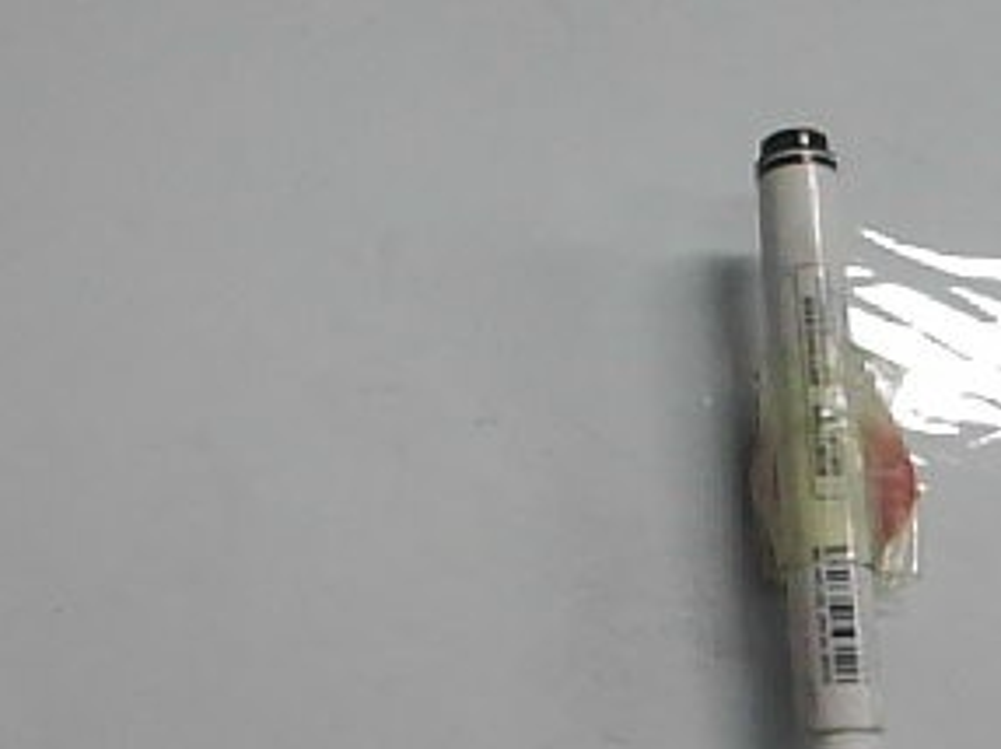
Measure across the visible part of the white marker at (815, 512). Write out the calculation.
True span ≈ 1.8 cm
Edges: (769, 517), (873, 507)
Span in pixels = √((873 − 769)² + (517 − 507)²) = 104 px
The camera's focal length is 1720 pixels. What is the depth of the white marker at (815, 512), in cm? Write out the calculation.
Distance from the camera = focal length × true span ÷ span in pixels = 1720 × 1.8 ÷ 104 = 29.8 cm
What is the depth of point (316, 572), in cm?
31.4
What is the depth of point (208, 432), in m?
0.32
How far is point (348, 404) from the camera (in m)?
0.33
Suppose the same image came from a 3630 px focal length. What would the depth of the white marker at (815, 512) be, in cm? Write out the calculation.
Distance from the camera = focal length × true span ÷ span in pixels = 3630 × 1.8 ÷ 104 = 62.8 cm
